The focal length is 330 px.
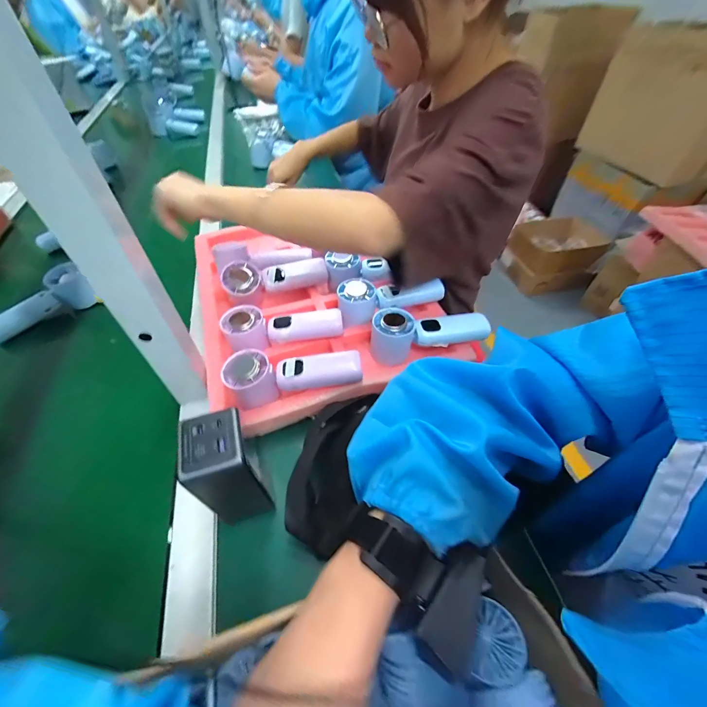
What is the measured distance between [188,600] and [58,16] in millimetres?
2786

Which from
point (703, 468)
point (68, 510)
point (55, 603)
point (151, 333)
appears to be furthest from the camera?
point (68, 510)

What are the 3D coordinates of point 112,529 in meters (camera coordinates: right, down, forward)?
(-0.336, 0.244, 0.457)

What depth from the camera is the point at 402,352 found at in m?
0.446

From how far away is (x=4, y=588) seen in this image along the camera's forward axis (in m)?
0.367

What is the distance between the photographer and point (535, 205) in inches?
81.10

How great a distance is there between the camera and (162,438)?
0.538 m

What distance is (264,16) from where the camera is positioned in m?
1.792

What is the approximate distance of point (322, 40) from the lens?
33.27 inches

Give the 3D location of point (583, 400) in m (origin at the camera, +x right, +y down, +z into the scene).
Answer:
(0.164, 0.034, 0.234)

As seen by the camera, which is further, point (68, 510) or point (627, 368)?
point (68, 510)

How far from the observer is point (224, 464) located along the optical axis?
0.792 feet

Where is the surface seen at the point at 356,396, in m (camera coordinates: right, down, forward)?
(0.003, 0.051, 0.394)

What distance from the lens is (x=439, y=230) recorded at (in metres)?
0.368

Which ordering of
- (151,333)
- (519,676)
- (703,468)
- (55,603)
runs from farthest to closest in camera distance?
(55,603) > (151,333) > (519,676) > (703,468)

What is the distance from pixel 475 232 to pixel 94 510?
642mm

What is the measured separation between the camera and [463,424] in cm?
24.1

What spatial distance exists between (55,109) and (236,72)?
1057 millimetres

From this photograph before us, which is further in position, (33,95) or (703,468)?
(33,95)

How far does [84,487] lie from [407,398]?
0.485 m

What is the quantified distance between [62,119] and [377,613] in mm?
361

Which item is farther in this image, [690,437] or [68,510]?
[68,510]

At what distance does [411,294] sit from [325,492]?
292 millimetres
